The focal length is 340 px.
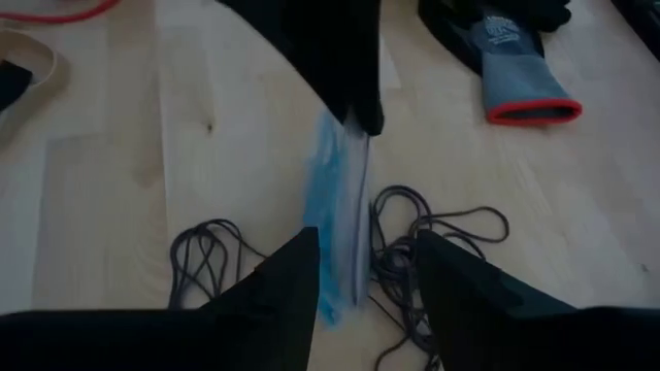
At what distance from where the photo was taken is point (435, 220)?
262 mm

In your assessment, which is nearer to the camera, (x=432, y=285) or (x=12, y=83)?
(x=432, y=285)

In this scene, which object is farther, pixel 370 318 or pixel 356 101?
pixel 370 318

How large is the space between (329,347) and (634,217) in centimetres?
27.8

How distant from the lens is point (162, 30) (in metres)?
0.316

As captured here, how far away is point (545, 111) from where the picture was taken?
301 mm

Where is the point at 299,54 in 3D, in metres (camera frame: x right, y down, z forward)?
(-0.010, -0.038, 0.095)

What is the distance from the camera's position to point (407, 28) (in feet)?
1.144

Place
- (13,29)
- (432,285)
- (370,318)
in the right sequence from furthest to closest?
(13,29)
(370,318)
(432,285)

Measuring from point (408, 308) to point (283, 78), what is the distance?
0.221 m

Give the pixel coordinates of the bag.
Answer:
(340, 207)

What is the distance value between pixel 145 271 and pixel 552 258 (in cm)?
30.2

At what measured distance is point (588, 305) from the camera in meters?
0.248

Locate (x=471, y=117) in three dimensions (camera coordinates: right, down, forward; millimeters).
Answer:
(128, -65, 308)

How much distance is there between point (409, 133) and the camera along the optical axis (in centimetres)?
29.5

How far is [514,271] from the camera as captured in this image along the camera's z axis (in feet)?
0.830

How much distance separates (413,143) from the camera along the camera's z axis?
0.954 feet

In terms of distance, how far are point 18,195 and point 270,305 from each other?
283 millimetres
